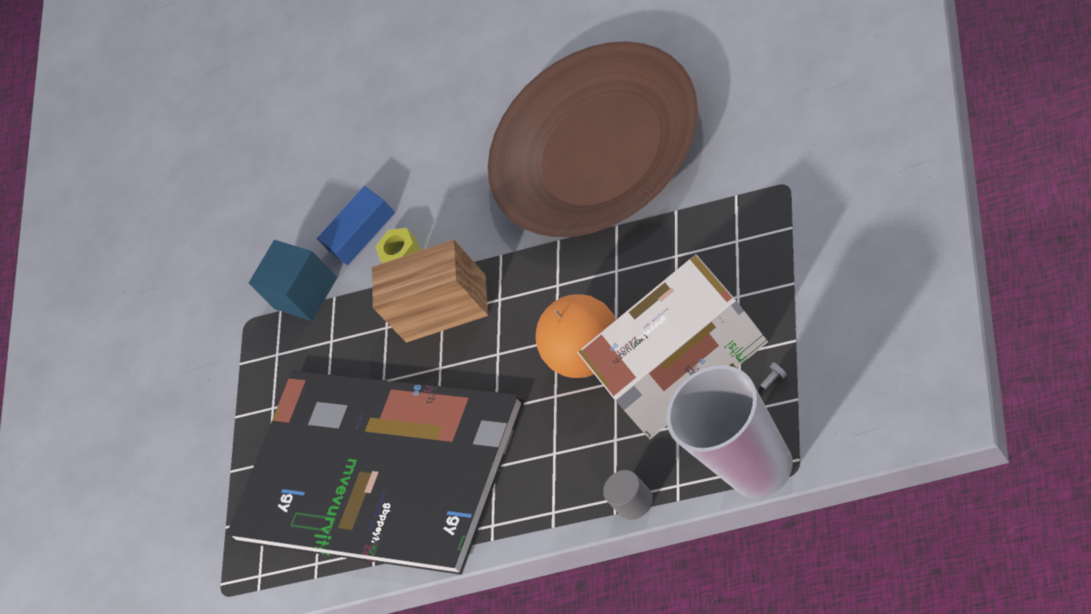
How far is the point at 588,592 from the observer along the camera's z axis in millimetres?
3120

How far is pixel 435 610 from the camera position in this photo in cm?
319.6

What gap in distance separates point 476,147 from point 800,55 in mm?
301

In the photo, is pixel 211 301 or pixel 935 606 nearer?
pixel 211 301

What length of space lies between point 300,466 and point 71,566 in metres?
0.23

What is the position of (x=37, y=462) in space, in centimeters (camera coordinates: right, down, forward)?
(-44.6, 13.7, 261.3)

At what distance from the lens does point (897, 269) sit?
2.31 meters

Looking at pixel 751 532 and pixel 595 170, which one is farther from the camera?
pixel 751 532

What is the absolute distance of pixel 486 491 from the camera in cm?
237.1

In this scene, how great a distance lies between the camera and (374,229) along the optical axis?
256.8 centimetres

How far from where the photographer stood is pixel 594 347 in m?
2.31

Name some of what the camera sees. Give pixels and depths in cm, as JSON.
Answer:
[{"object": "plate", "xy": [592, 139], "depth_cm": 251.2}, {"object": "book", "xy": [377, 470], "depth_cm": 242.1}]

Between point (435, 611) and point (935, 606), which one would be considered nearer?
point (935, 606)

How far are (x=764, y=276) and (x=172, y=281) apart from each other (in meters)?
0.58

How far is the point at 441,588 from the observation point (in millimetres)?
2361

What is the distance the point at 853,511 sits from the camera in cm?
302.6

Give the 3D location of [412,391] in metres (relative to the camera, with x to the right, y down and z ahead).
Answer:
(-0.109, 0.070, 2.446)

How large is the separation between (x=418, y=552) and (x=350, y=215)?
1.146 ft
